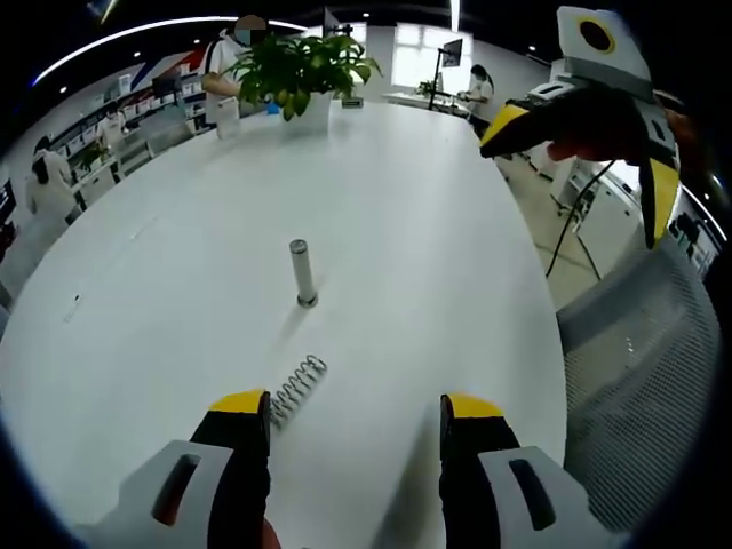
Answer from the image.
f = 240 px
**Question:** How much distance separates the camera from pixel 199,272?
**Answer:** 208 mm

**Question:** How much distance separates the camera from pixel 275,88?
**Answer:** 401 mm

**Question:** How much distance separates the camera from pixel 352,490?
**Answer:** 102 mm

**Question:** How much distance separates the camera from pixel 235,356?
**Answer:** 155 mm

**Question:** How much distance separates the camera from pixel 376,291?
**Answer:** 204 mm

**Question:** How much distance separates the camera from pixel 547,208?
**Answer:** 2194 mm

